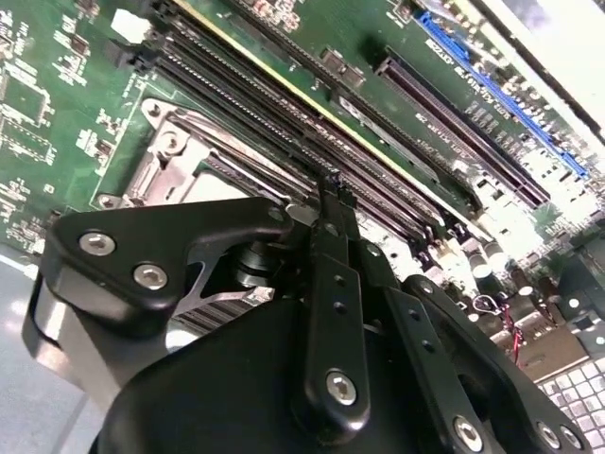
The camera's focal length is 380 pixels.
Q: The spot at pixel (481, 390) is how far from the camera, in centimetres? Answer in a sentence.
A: The spot at pixel (481, 390) sits 9.1 centimetres from the camera.
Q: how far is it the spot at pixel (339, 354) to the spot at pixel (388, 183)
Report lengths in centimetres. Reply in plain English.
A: Straight-line distance, the spot at pixel (339, 354) to the spot at pixel (388, 183): 10.4 centimetres.
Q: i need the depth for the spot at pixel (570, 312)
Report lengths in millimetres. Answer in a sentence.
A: From where the picture was taken, the spot at pixel (570, 312) is about 179 millimetres away.
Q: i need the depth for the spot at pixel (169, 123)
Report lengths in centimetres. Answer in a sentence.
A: Seen from the camera, the spot at pixel (169, 123) lies at a depth of 14.5 centimetres.
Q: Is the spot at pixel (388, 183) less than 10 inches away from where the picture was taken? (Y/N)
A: Y
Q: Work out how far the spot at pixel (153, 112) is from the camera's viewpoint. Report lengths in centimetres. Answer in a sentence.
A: Seen from the camera, the spot at pixel (153, 112) lies at a depth of 14.9 centimetres.
